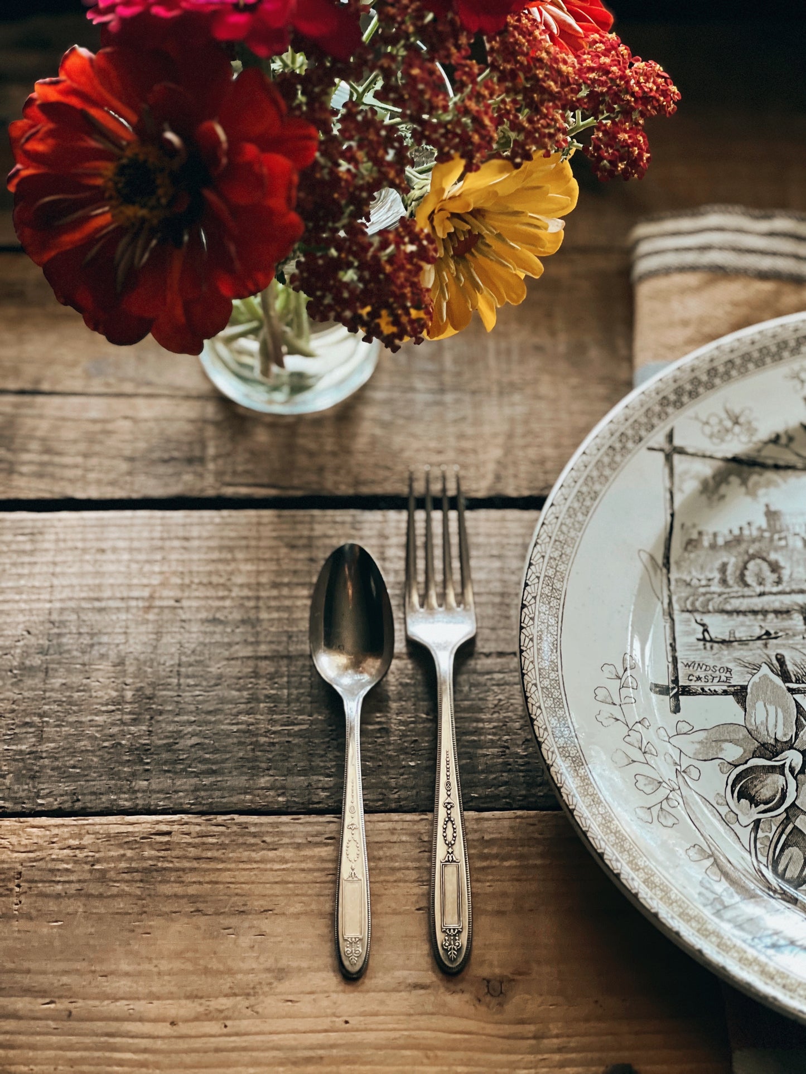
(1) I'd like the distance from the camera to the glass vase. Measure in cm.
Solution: Around 51.6 cm.
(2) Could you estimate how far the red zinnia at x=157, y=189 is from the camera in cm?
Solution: I'd say 34.6 cm.
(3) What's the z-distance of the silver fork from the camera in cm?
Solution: Close to 43.7 cm.
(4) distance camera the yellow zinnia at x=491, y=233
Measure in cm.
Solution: Roughly 38.7 cm from the viewpoint.
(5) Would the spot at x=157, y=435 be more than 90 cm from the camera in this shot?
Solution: Nope.
